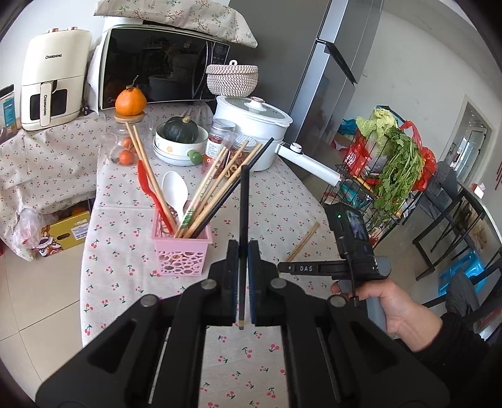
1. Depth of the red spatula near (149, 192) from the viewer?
about 23.5 cm
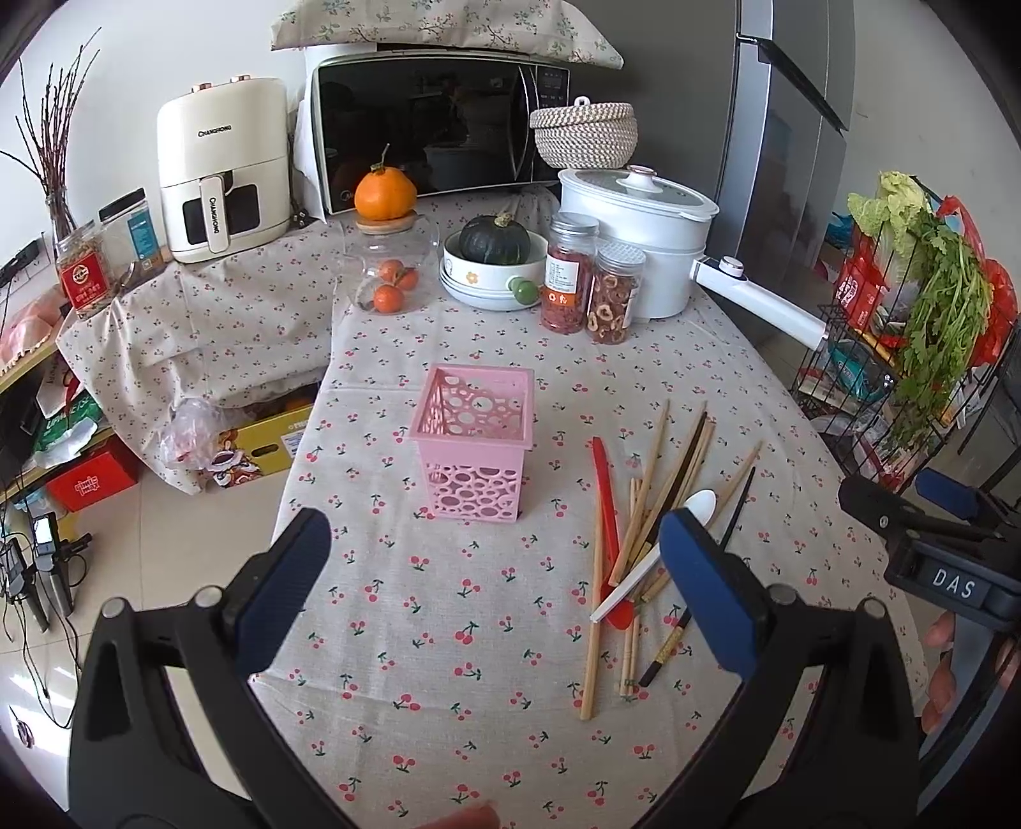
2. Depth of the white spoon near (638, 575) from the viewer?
about 24.5 cm
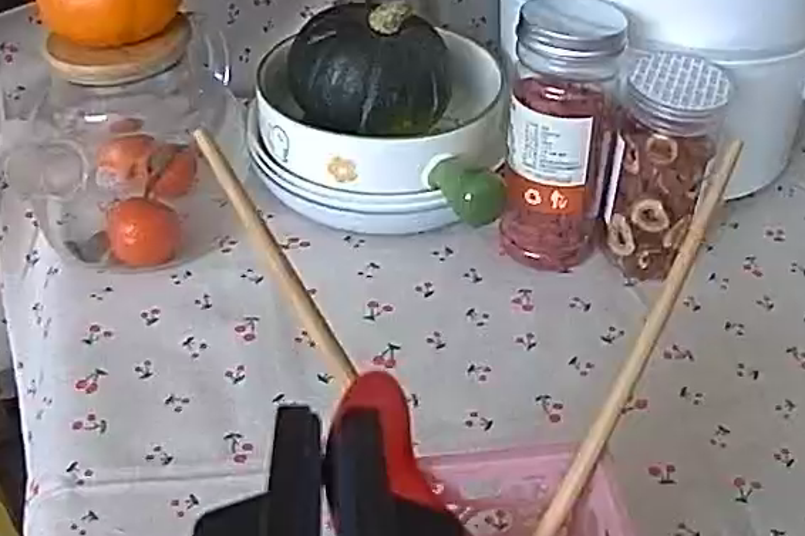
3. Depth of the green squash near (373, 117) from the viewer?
about 49.3 cm
